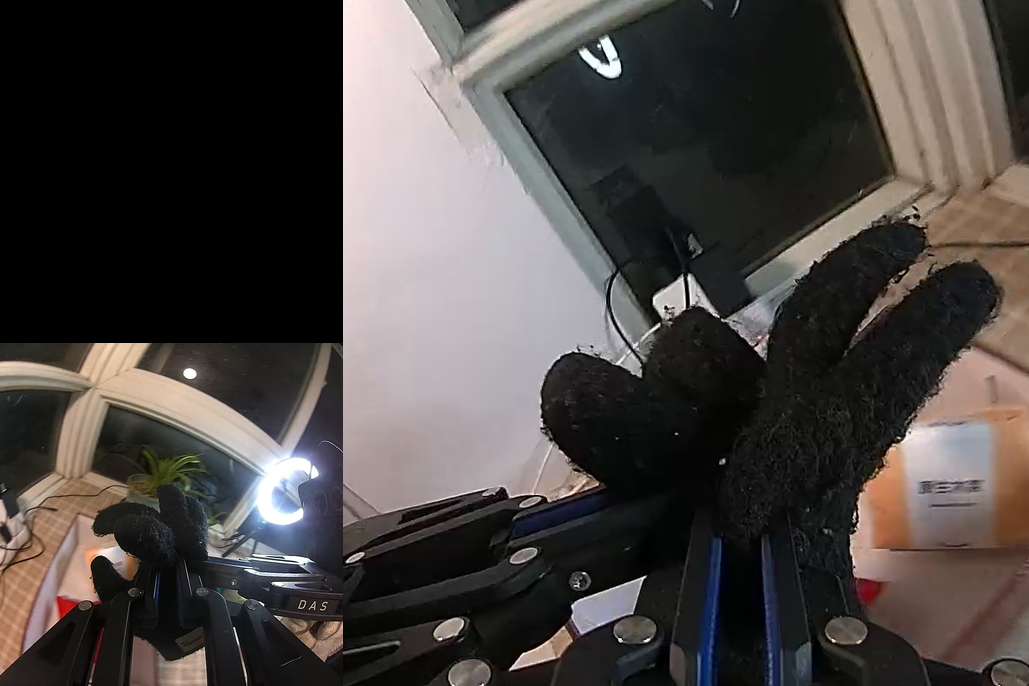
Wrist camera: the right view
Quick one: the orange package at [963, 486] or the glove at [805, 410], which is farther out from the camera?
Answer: The orange package
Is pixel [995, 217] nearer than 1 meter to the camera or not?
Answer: Yes
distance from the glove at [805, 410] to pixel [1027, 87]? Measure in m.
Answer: 0.562 meters
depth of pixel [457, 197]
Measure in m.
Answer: 0.371 meters
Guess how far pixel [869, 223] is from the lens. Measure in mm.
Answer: 577 millimeters
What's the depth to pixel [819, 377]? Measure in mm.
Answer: 118 millimeters
